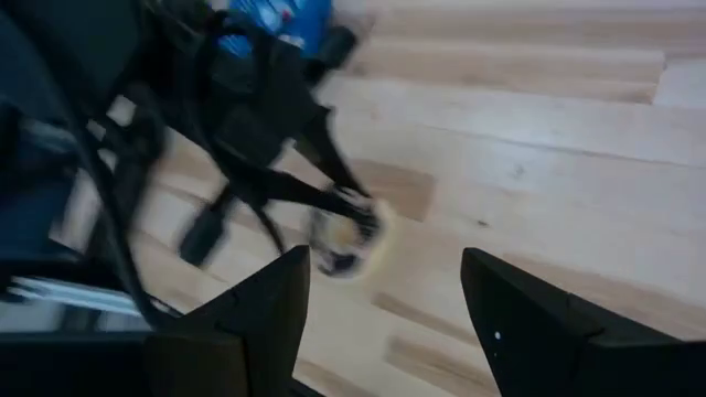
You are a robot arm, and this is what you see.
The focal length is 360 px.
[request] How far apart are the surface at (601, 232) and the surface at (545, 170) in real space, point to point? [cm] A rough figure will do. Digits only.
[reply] 6
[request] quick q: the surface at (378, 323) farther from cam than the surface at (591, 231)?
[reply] Yes.
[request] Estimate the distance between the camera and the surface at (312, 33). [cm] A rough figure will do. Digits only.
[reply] 41
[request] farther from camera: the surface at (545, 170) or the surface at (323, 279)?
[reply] surface at (323, 279)
